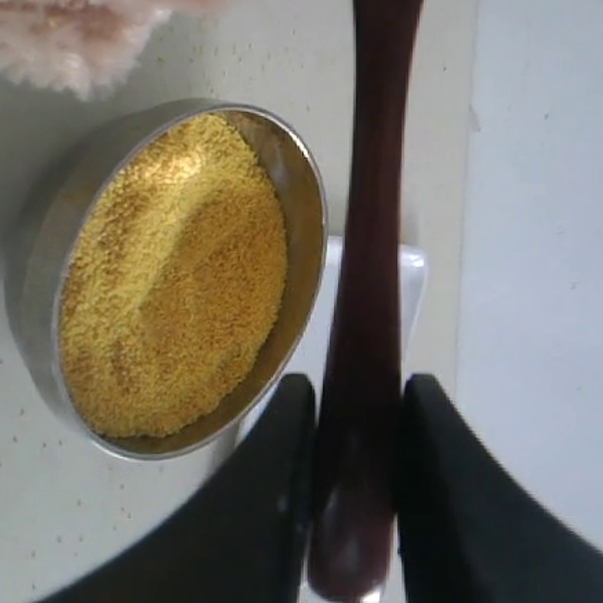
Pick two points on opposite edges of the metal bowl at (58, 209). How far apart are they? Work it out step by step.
Actual size ≈ 13.6 cm
Opposite edges: (47, 402), (294, 132)
Size in pixels = √((294 - 47)² + (402 - 132)²) = 366 px
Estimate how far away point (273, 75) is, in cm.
36.1
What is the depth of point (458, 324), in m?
0.679
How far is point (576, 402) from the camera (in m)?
0.625
